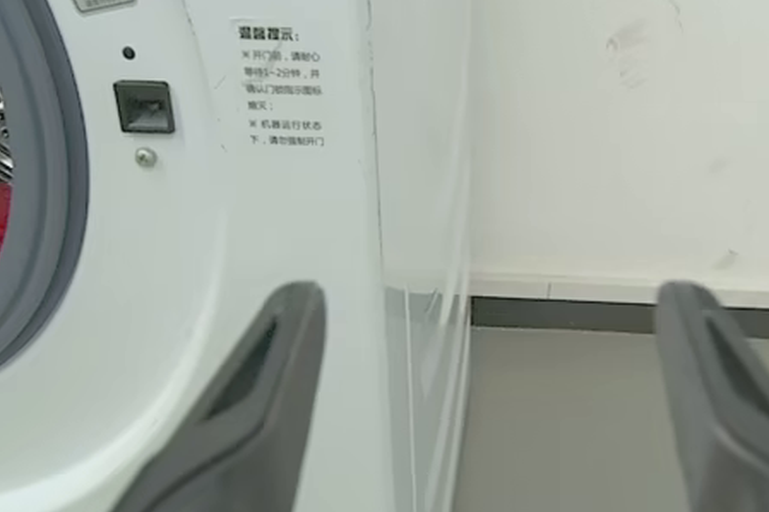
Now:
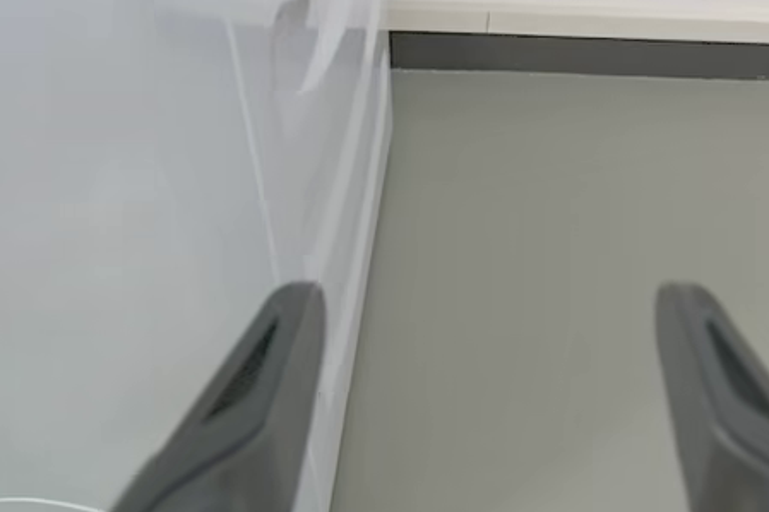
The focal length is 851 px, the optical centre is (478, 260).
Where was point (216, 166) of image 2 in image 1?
[396, 413]
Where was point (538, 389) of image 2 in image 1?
out of view
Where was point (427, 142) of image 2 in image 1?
[499, 390]
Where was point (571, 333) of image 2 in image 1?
out of view
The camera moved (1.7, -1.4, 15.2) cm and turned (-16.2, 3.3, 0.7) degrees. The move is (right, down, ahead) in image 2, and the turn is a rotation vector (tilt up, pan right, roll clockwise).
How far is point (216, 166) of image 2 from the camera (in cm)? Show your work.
Match in image 1: (396, 413)
Lens distortion: small
Without the rotation = (396, 413) rotated by (16.2, -3.3, -0.7) degrees = (347, 172)
Shift in x = 347 - 216 = 131 px
Pixels from centre = 347 - 478 = -131 px
Depth = (focal length * move right - pixels from centre * move ahead) / shift = (851 * 1.7 - (-131) * 15.2) / 131 = (1446.7 - (-1991.2)) / 131 = 3437.9 / 131 = 26.2 cm
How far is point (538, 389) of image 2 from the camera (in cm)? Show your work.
Match in image 1: out of view, so can't triangulate
Estimated depth ≈ 61.1 cm
